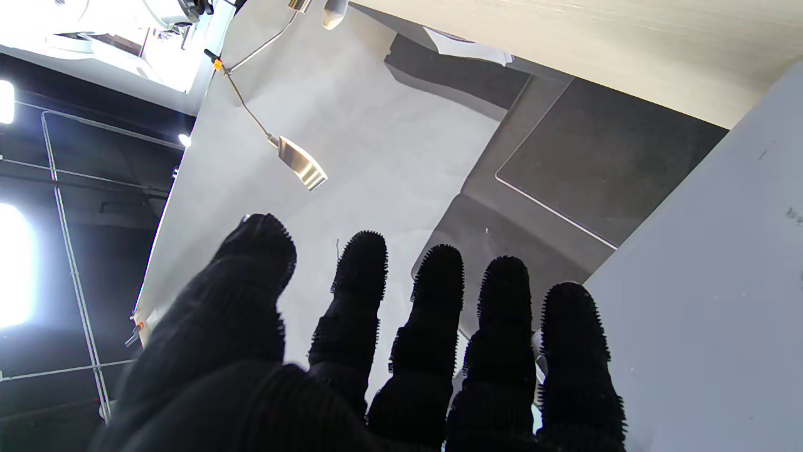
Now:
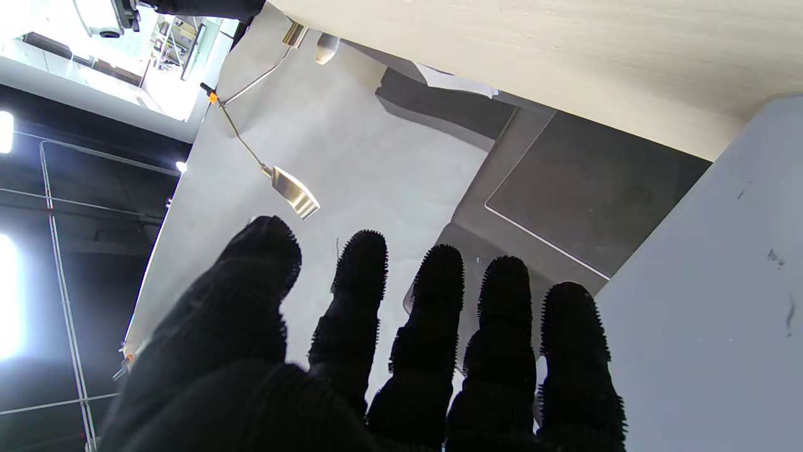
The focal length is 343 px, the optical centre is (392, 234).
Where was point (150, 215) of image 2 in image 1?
[154, 188]
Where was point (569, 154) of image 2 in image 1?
[583, 124]
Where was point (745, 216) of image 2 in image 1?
[766, 176]
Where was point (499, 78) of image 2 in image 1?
[515, 42]
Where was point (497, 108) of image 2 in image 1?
[510, 76]
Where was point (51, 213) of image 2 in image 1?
[56, 185]
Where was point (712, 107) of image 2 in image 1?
[737, 70]
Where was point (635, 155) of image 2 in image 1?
[651, 125]
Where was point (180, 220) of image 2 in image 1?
[186, 194]
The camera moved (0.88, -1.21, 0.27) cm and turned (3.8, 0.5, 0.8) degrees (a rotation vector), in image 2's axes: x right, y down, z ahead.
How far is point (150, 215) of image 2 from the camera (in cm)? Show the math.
In image 1: (154, 188)
Lens distortion: small
Corrected for the turn = (154, 188) rotated by (-3.8, -0.5, -0.8) degrees = (151, 214)
Disparity in x = 151 − 150 = 1 px, too small to triangulate
Depth ≈ 427.1 cm
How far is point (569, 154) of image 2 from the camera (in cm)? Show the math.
In image 1: (583, 124)
Lens distortion: small
Corrected for the turn = (583, 124) rotated by (-3.8, -0.5, -0.8) degrees = (574, 147)
Disparity in y = 147 − 154 = -7 px, too small to triangulate
Depth ≈ 48.3 cm
